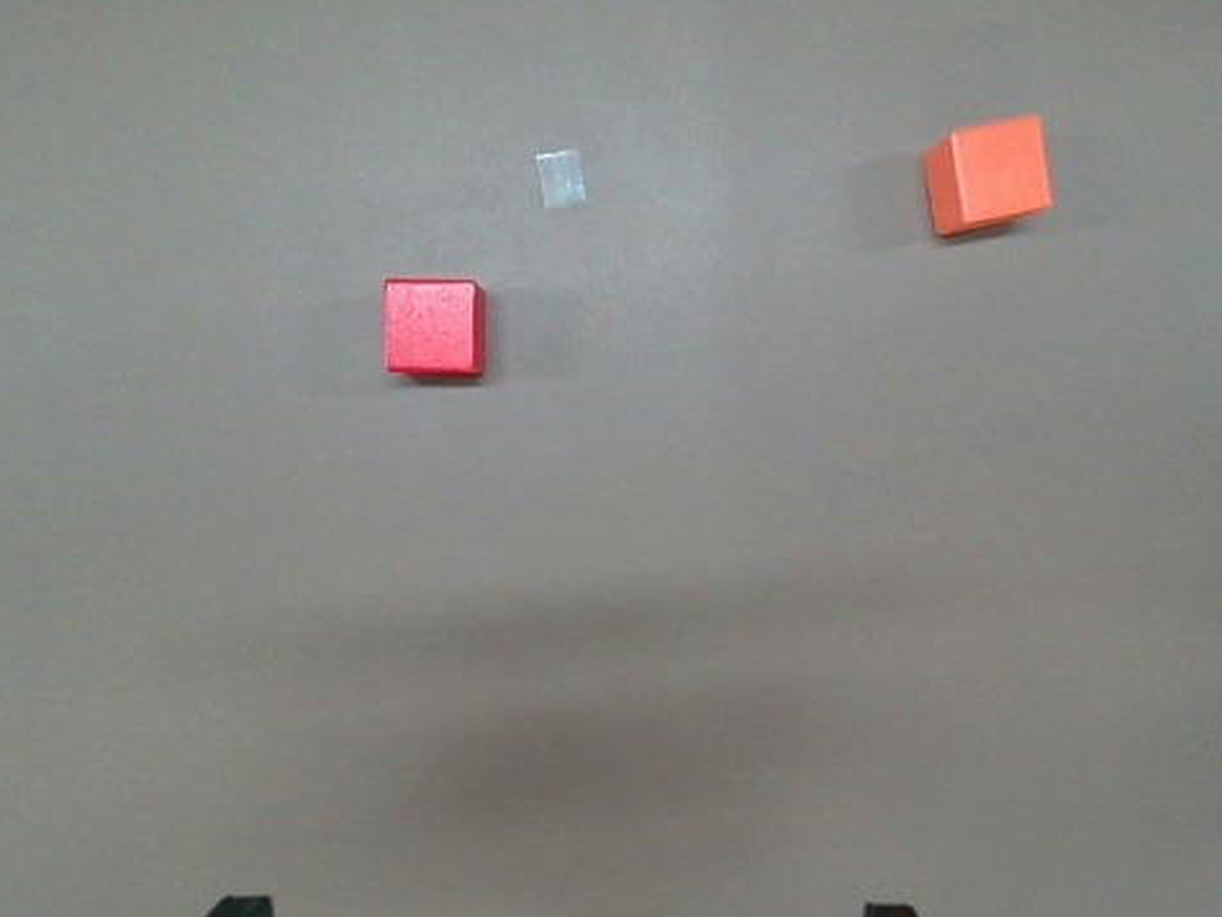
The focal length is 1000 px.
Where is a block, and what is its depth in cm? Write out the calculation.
Position in the image: (981, 170)
Edge pixels: (929, 186), (1045, 163)
Size in the image = √((1045 - 929)² + (186 - 163)²) = 118 px
True size ≈ 6.1 cm
Depth = focal length × true size / size in the image = 1000 × 6.1 / 118 = 51.7 cm
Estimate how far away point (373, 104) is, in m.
0.56
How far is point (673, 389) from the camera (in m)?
0.59
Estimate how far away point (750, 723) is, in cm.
63.0
